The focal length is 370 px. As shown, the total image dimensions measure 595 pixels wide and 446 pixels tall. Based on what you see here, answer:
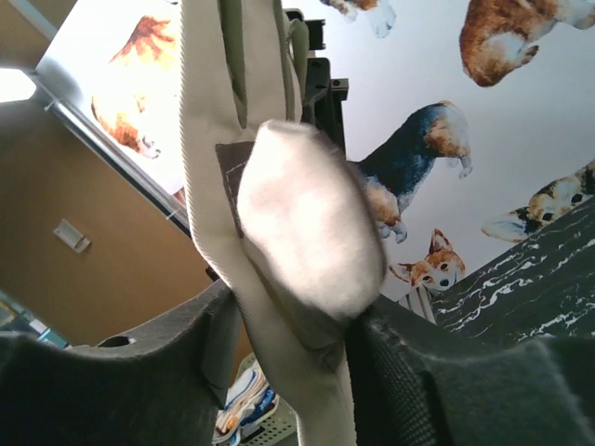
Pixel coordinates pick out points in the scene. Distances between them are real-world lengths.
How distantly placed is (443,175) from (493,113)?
14.5cm

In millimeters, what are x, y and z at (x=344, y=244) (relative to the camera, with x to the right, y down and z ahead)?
(13, 5, 100)

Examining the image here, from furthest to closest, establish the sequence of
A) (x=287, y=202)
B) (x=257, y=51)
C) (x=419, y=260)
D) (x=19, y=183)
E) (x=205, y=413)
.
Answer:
(x=19, y=183) > (x=419, y=260) > (x=257, y=51) > (x=287, y=202) > (x=205, y=413)

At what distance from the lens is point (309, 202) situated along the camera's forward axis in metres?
0.107

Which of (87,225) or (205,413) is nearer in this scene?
(205,413)

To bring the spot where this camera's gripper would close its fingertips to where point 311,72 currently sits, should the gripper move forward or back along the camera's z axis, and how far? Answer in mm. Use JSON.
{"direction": "forward", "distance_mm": 113}

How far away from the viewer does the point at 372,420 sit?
0.298 ft

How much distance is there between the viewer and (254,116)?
5.40 inches

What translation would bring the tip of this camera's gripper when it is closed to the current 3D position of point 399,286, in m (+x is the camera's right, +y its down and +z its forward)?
(0.244, 0.123, 0.720)

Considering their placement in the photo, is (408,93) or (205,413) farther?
(408,93)

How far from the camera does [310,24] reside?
0.961ft

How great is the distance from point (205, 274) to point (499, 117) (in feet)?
2.677

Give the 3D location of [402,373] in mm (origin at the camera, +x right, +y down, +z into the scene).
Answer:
(19, 26, 66)

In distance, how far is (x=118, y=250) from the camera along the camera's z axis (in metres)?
1.047

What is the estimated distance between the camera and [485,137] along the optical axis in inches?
28.10

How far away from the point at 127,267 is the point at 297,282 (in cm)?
108.7

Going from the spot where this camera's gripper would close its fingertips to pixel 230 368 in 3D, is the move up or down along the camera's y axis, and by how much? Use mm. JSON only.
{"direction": "down", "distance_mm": 27}

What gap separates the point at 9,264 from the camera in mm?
1123

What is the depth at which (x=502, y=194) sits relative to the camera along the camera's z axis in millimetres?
756

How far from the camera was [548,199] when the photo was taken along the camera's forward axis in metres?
0.749

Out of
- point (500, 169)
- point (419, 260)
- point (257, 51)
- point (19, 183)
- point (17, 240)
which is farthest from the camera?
point (17, 240)

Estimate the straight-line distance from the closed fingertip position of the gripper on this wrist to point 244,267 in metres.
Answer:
0.034

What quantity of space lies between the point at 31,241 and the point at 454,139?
1182 mm

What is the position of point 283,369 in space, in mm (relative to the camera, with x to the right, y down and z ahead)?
(-5, 45, 116)

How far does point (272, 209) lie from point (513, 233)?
32.56 inches

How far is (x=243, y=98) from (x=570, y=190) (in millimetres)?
839

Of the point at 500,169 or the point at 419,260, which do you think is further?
the point at 419,260
